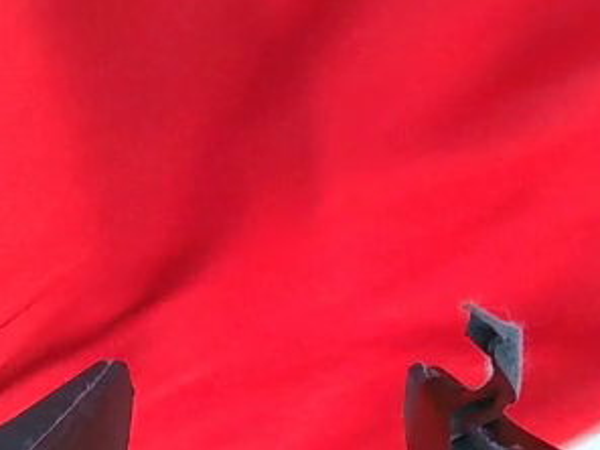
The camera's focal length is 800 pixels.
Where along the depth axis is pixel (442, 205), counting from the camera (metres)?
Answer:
0.220 m.
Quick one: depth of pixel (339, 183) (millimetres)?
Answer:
212 mm.
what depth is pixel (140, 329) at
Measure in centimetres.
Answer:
22.3 cm.
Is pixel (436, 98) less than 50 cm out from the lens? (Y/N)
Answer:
Y.
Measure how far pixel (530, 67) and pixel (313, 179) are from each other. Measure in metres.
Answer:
0.063 m.
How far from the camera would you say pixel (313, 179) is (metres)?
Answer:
0.211 m.
